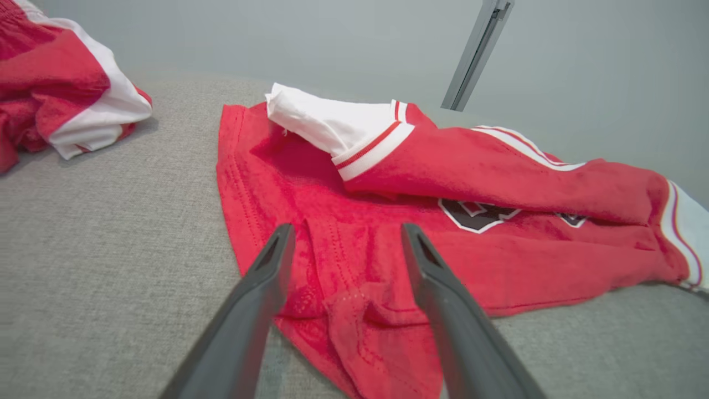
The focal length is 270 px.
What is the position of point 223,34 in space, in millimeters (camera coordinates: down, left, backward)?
(-379, 284, -565)

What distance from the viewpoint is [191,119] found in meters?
0.238

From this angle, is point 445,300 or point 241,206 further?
point 241,206

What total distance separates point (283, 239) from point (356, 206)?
0.097 meters

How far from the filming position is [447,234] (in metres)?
0.164

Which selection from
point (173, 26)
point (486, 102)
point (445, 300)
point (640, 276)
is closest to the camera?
point (445, 300)

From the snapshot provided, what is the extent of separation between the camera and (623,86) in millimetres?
669

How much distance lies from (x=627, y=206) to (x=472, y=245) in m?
0.165

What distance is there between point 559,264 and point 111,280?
0.822 ft

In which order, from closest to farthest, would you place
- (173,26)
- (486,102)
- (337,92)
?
1. (337,92)
2. (173,26)
3. (486,102)

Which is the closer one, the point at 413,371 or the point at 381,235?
the point at 413,371

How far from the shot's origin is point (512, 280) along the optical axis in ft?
0.510

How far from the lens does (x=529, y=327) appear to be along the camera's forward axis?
152 mm

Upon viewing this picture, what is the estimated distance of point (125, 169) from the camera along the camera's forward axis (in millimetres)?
179

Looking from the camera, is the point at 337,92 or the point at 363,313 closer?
the point at 363,313

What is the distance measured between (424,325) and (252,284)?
0.298ft

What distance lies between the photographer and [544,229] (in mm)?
200

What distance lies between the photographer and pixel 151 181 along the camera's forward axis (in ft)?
0.576

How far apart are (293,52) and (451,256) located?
617 millimetres

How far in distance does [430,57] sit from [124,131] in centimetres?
61.7

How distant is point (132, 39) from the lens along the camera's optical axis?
556mm

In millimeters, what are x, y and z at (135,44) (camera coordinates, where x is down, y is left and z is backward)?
(-366, 480, -563)

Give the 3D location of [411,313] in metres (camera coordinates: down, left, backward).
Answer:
(0.048, -0.026, -0.129)
